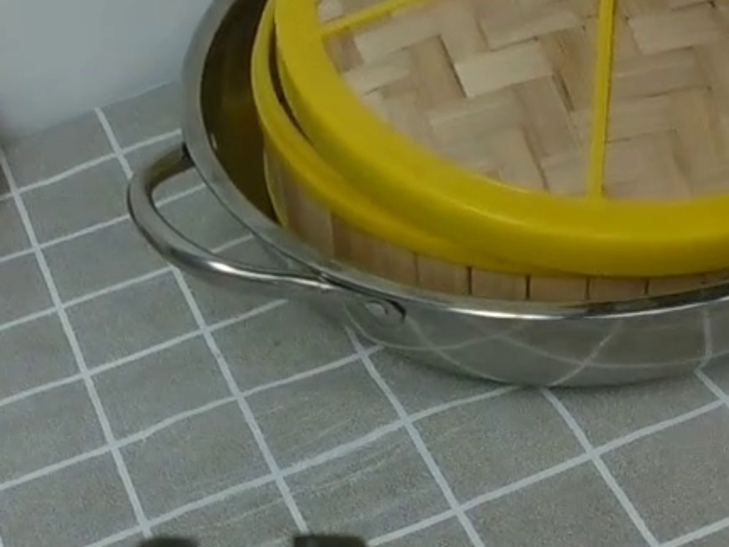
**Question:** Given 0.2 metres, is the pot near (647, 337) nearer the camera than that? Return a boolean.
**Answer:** false

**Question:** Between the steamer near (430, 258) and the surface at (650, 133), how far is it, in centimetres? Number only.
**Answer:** 7.8

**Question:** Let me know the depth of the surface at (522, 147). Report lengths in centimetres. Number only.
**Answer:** 48.4

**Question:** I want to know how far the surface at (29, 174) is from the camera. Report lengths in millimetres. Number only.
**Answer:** 644

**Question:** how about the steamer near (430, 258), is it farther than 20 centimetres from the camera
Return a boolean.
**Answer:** true

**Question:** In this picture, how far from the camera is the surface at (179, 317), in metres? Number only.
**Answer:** 0.570

